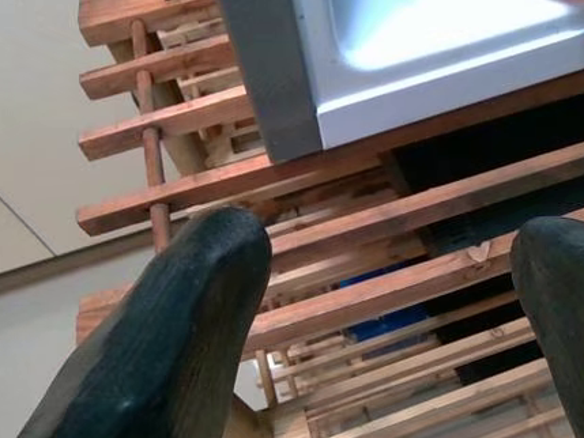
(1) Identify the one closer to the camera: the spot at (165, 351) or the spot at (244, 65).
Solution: The closer one is the spot at (165, 351).
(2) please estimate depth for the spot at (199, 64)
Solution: 295 mm.
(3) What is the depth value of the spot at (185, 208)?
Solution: I'd say 244 mm.
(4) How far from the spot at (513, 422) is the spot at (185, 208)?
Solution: It's about 620 mm.
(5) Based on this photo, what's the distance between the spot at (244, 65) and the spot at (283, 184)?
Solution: My estimate is 74 mm.
